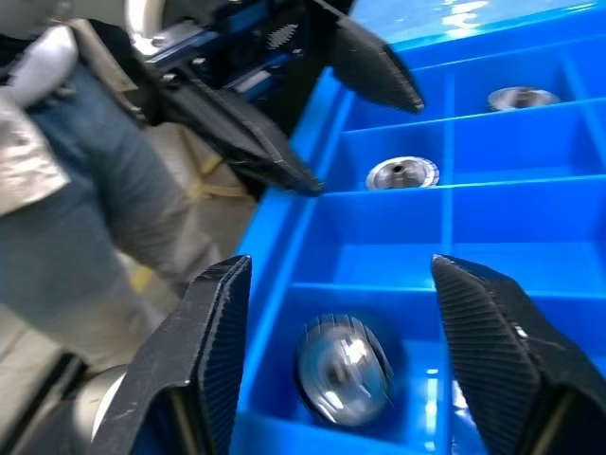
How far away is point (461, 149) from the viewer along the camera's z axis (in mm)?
181

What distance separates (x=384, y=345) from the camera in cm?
11.9

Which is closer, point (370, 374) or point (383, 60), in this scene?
point (370, 374)

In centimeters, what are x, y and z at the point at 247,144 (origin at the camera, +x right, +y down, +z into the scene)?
(-1.7, -3.0, 13.4)

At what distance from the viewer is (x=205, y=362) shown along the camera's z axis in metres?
0.06

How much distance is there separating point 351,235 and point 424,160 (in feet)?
0.16

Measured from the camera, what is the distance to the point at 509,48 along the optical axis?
192 millimetres

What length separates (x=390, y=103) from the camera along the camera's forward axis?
6.32 inches

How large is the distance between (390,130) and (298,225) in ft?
0.24

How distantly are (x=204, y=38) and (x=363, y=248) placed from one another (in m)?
0.11

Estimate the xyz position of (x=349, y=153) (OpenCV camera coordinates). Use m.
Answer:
(0.028, -0.039, 0.197)

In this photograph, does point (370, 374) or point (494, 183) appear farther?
point (494, 183)

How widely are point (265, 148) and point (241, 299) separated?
2.50 inches

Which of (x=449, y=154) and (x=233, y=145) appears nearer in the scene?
(x=233, y=145)

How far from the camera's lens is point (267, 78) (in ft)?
0.56

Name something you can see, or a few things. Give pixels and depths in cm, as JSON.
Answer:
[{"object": "roller", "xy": [343, 368], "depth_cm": 11.3}]

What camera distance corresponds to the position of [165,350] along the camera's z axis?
0.07m

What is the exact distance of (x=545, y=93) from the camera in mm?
185
